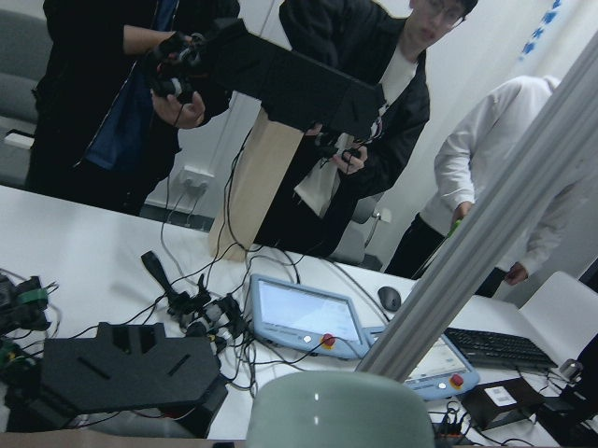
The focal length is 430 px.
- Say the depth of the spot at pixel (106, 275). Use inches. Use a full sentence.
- The spot at pixel (106, 275) is at a depth of 33.1 in.
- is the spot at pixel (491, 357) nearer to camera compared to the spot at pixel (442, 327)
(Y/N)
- N
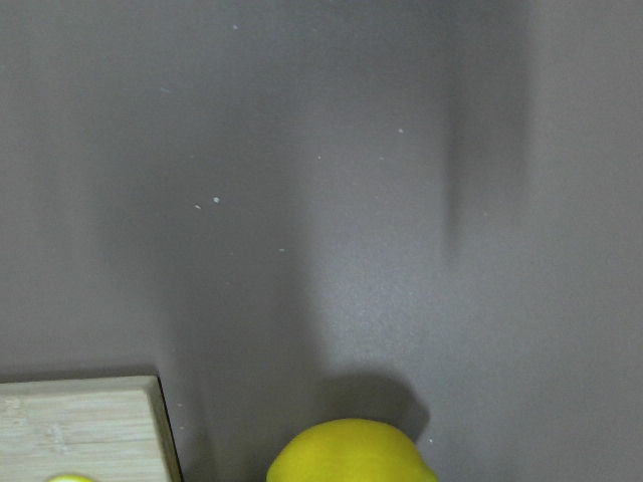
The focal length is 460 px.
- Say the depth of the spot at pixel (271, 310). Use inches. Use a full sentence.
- The spot at pixel (271, 310) is at a depth of 10.5 in.
